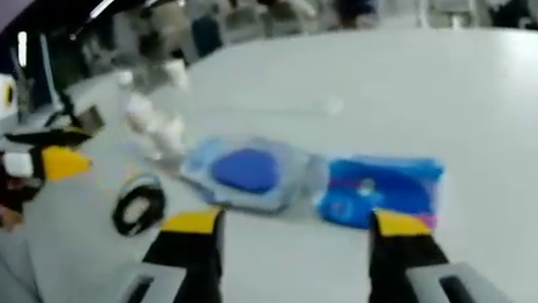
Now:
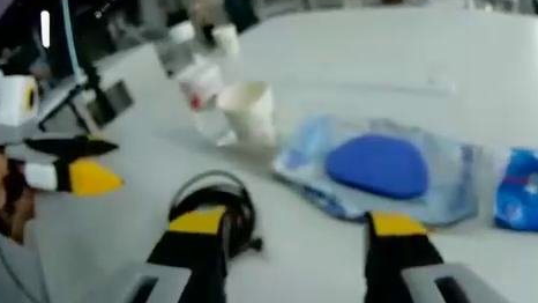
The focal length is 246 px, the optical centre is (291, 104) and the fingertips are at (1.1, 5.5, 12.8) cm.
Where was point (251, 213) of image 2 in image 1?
[160, 200]
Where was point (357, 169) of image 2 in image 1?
[230, 172]
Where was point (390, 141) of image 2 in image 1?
[258, 153]
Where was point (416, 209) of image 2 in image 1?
[259, 201]
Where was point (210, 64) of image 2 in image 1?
[144, 98]
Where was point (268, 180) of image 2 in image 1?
[177, 181]
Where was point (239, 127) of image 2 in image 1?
[160, 145]
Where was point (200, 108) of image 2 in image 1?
[138, 130]
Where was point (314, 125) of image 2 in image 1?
[208, 142]
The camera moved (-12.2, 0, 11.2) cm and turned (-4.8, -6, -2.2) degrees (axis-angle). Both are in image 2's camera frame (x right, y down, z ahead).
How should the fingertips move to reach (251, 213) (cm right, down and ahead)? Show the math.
Match in image 1: (160, 200)
Lens distortion: too large to triangulate
Depth ≈ 21.7 cm
Right of the camera ≈ -3.9 cm
Down from the camera ≈ 10.5 cm
From the fingertips = (right, down, depth) − fingertips = (-3.9, 10.5, 21.7) − (1.1, 5.5, 12.8) = (-5.0, 5.0, 8.9) cm
Between the fingers? no
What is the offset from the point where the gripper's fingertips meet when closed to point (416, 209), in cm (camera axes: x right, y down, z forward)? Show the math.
Match in image 1: (259, 201)
Lens distortion: too large to triangulate
Depth ≈ 18.0 cm
Right of the camera ≈ 10.8 cm
Down from the camera ≈ 9.2 cm
From the fingertips = (right, down, depth) − fingertips = (10.8, 9.2, 18.0) − (1.1, 5.5, 12.8) = (9.7, 3.7, 5.2) cm
Between the fingers? no
